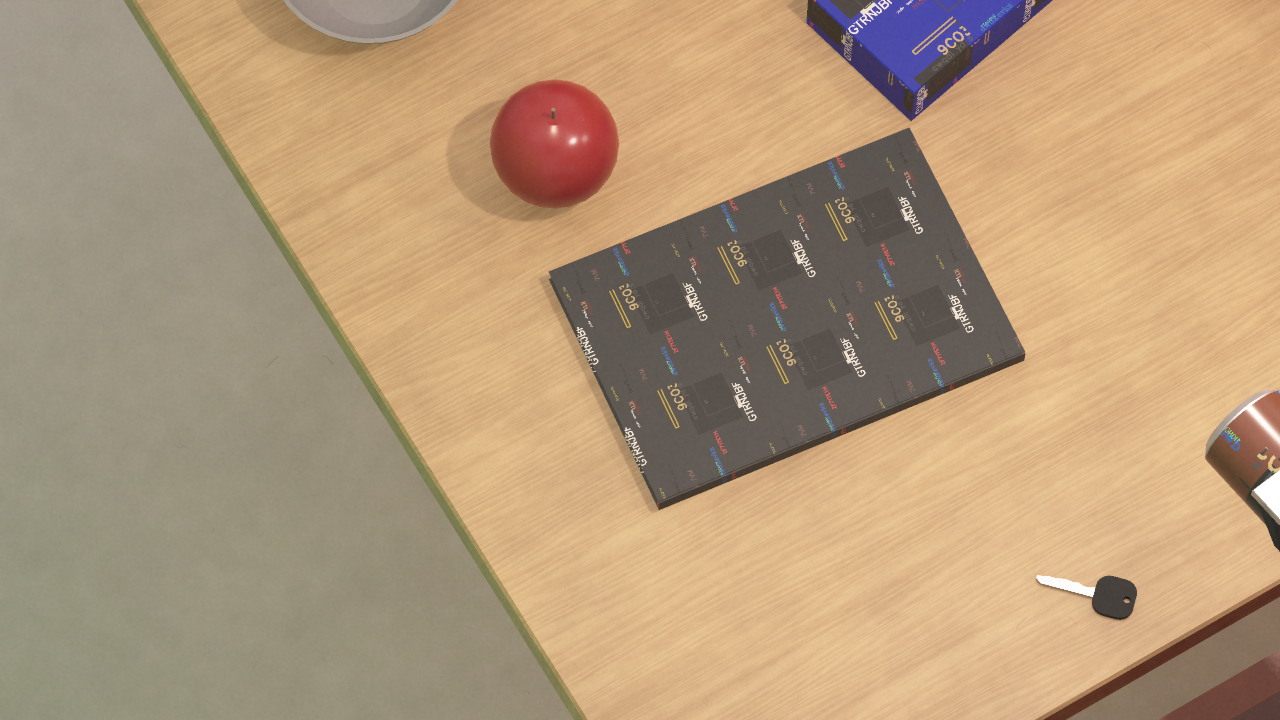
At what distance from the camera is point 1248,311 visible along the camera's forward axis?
2935mm

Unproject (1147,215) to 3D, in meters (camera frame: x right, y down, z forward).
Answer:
(0.301, -0.086, 2.960)

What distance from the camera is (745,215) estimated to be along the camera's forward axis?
9.667 feet

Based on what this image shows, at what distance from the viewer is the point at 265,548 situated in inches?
139.66

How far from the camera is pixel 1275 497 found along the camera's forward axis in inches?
96.99

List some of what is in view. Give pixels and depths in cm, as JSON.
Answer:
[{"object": "book", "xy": [785, 317], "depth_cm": 292.0}]

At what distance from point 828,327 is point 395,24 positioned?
0.327 metres

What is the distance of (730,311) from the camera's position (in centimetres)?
292.2

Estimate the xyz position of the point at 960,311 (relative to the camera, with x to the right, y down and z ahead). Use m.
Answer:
(0.188, -0.028, 2.922)

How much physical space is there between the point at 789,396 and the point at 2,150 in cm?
96.9

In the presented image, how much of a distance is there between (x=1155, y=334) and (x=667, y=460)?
0.982ft

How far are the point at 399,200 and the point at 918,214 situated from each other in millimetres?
308

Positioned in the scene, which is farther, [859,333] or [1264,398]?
[859,333]

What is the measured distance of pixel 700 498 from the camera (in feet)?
9.471

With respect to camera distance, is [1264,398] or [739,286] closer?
[1264,398]

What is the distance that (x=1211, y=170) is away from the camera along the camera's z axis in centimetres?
297.2

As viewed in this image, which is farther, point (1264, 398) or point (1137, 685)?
point (1137, 685)

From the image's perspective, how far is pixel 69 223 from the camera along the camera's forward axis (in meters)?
3.650
